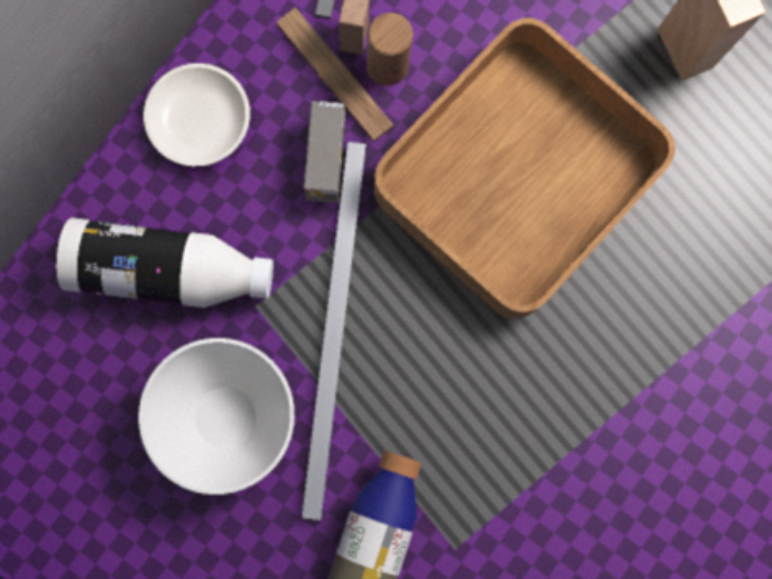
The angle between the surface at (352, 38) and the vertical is 0 degrees.
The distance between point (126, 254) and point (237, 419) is 6.1 in.
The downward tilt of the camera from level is 81 degrees.
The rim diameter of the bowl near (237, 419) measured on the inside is 4.3 in.
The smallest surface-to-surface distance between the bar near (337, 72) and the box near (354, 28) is 0.3 in.
